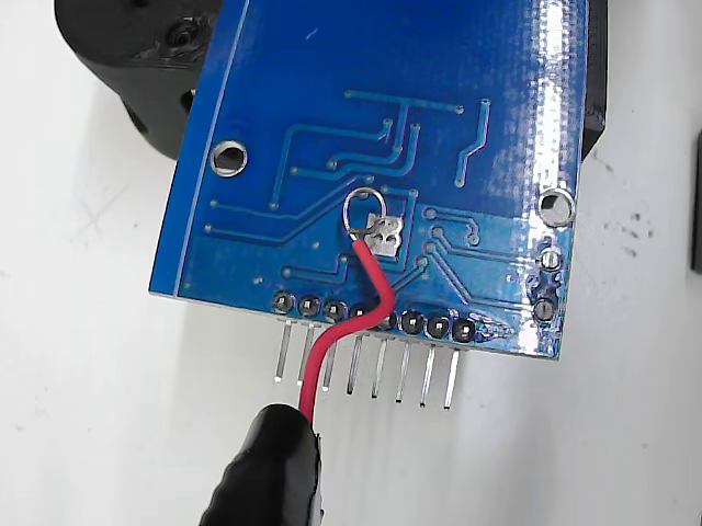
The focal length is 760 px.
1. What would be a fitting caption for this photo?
A red wire with a looped bare end reaches over the underside of a blue circuit board.
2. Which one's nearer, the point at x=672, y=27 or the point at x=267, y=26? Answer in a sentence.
The point at x=267, y=26 sits closer.
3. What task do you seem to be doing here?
You seem to be bringing the looped end of a red wire or probe to the back of a circuit board, perhaps to test or inspect it.
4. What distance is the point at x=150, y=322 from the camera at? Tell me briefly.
Around 24.0cm.
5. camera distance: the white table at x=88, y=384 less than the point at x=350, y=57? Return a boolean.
False
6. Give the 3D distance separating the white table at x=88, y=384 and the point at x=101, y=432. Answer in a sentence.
That's roughly 1.7cm.
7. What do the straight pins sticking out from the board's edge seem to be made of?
Shiny silver-coloured metal
